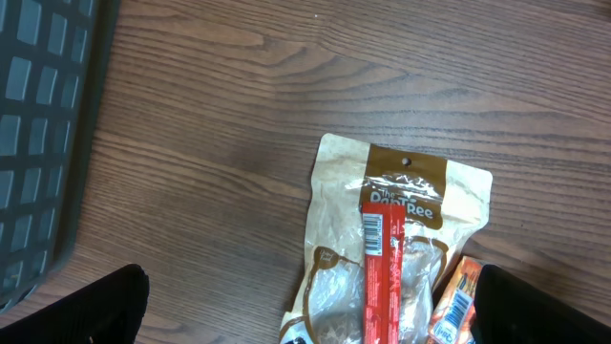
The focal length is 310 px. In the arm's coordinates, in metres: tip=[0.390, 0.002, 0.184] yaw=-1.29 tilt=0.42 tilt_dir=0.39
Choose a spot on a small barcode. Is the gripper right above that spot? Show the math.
Small barcode: pixel (372, 219)
Going straight down, the gripper lands at: (314, 202)
Offset right in the image ≈ 0.047 m
Offset up in the image ≈ -0.009 m
Image right, in the arm's axes = (cos(yaw), sin(yaw)) = (cos(-1.29), sin(-1.29)) = (0.277, -0.961)
Image up, in the arm's axes = (-sin(yaw), cos(yaw)) = (0.961, 0.277)
Move = offset right · image right + offset up · image up = 0.047 · (0.277, -0.961) + (-0.009) · (0.961, 0.277) = (0.004, -0.048) m
Target = tip + move = (0.390, 0.002) + (0.004, -0.048) = (0.394, -0.046) m
Length of the move = √(0.004² + (-0.048)²) = 0.048 m
Lined up (within 0.02 m)? 0.048 ≥ 0.02, so no
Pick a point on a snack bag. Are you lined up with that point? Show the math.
Snack bag: pixel (364, 172)
Going straight down, the gripper lands at: (314, 202)
Offset right in the image ≈ 0.042 m
Offset up in the image ≈ 0.027 m
Image right, in the arm's axes = (cos(yaw), sin(yaw)) = (cos(-1.29), sin(-1.29)) = (0.277, -0.961)
Image up, in the arm's axes = (-sin(yaw), cos(yaw)) = (0.961, 0.277)
Move = offset right · image right + offset up · image up = 0.042 · (0.277, -0.961) + 0.027 · (0.961, 0.277) = (0.038, -0.033) m
Target = tip + move = (0.390, 0.002) + (0.038, -0.033) = (0.428, -0.031) m
Length of the move = √(0.038² + (-0.033)²) = 0.050 m
Lined up (within 0.02 m)? 0.050 ≥ 0.02, so no
